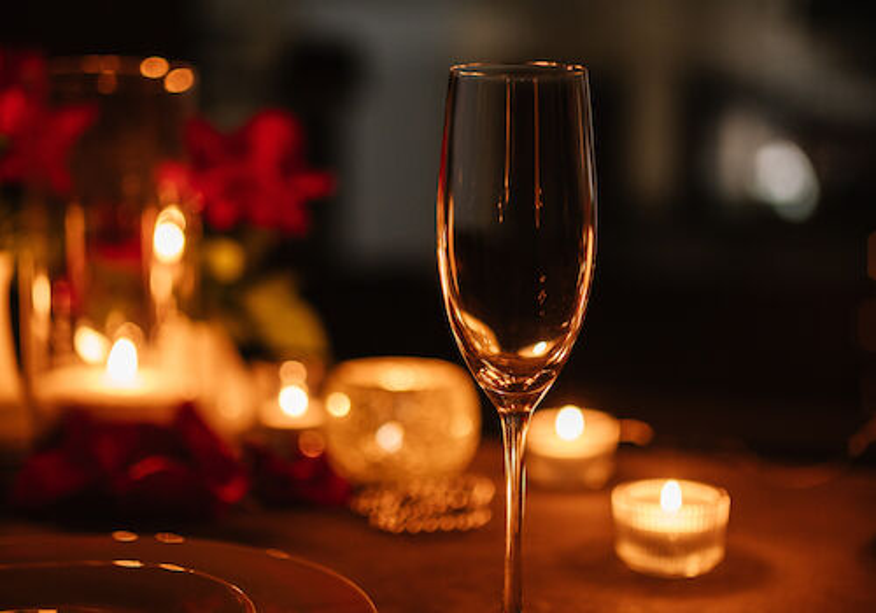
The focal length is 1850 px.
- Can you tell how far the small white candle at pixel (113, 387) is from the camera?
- Approximately 105.1 centimetres.
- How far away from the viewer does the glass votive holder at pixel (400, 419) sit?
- Approximately 106.7 centimetres.
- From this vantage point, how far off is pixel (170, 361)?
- Approximately 109.5 centimetres.
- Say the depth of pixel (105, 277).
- Approximately 107.5 centimetres.
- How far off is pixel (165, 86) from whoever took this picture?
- Approximately 108.9 centimetres.
